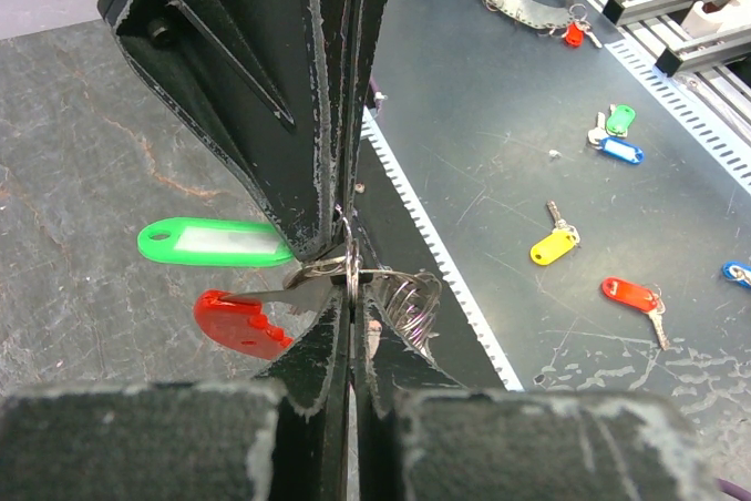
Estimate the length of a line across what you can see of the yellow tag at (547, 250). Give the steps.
Real span ≈ 4.7 cm
Endpoints: (534, 261), (570, 233)
Span in pixels = √((570 − 534)² + (261 − 233)²) = 46 px
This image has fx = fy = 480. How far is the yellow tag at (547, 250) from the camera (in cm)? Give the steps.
Distance = focal length × real span ÷ span in pixels = 480 × 4.7 ÷ 46 = 49.0 cm
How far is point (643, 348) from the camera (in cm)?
41.7
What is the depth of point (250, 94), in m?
0.125
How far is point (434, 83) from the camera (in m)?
0.580
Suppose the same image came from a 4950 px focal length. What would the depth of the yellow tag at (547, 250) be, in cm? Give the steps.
Distance = focal length × real span ÷ span in pixels = 4950 × 4.7 ÷ 46 = 505.8 cm
